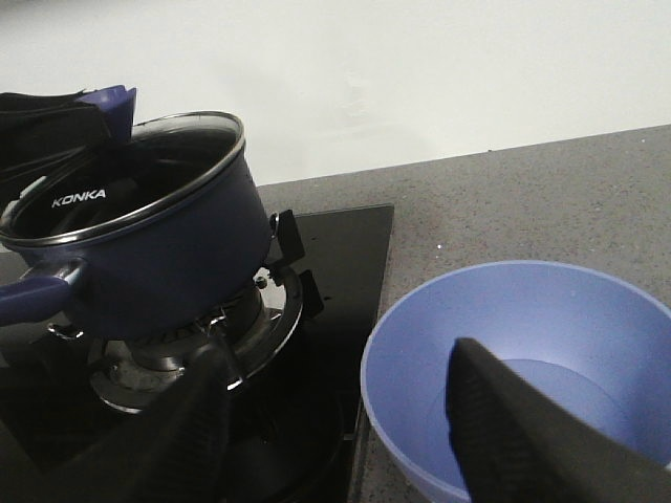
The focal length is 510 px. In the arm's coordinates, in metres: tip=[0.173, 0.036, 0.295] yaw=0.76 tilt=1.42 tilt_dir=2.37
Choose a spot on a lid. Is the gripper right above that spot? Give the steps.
Lid: at (101, 191)
Going straight down, the gripper lands: below the picture
Offset right in the picture ≈ -0.152 m
Offset up in the picture ≈ 0.211 m
Picture right, in the arm's axes = (cos(yaw), sin(yaw)) = (cos(0.76), sin(0.76)) = (0.725, 0.689)
Picture up, in the arm's axes = (-sin(yaw), cos(yaw)) = (-0.689, 0.725)
Move = offset right · picture right + offset up · picture up = -0.152 · (0.725, 0.689) + 0.211 · (-0.689, 0.725) = (-0.256, 0.048) m
Target = tip + move = (0.173, 0.036) + (-0.256, 0.048) = (-0.083, 0.084) m
Length of the move = √((-0.256)² + 0.048²) = 0.260 m
Lined up (within 0.02 m)? 0.260 ≥ 0.02, so no
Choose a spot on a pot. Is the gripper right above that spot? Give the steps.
Pot: at (143, 231)
Going straight down, the gripper lands: below the picture
Offset right in the picture ≈ -0.122 m
Offset up in the picture ≈ 0.178 m
Picture right, in the arm's axes = (cos(yaw), sin(yaw)) = (cos(0.76), sin(0.76)) = (0.725, 0.689)
Picture up, in the arm's axes = (-sin(yaw), cos(yaw)) = (-0.689, 0.725)
Move = offset right · picture right + offset up · picture up = -0.122 · (0.725, 0.689) + 0.178 · (-0.689, 0.725) = (-0.211, 0.045) m
Target = tip + move = (0.173, 0.036) + (-0.211, 0.045) = (-0.038, 0.081) m
Length of the move = √((-0.211)² + 0.045²) = 0.216 m
Lined up (within 0.02 m)? 0.216 ≥ 0.02, so no
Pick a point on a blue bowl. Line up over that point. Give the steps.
Blue bowl: at (583, 334)
Going straight down, the gripper lands: below the picture
Offset right in the picture ≈ 0.107 m
Offset up in the picture ≈ 0.136 m
Picture right, in the arm's axes = (cos(yaw), sin(yaw)) = (cos(0.76), sin(0.76)) = (0.725, 0.689)
Picture up, in the arm's axes = (-sin(yaw), cos(yaw)) = (-0.689, 0.725)
Move = offset right · picture right + offset up · picture up = 0.107 · (0.725, 0.689) + 0.136 · (-0.689, 0.725) = (-0.016, 0.172) m
Target = tip + move = (0.173, 0.036) + (-0.016, 0.172) = (0.157, 0.208) m
Length of the move = √((-0.016)² + 0.172²) = 0.173 m
Lined up already (within 0.02 m)? 0.173 ≥ 0.02, so no
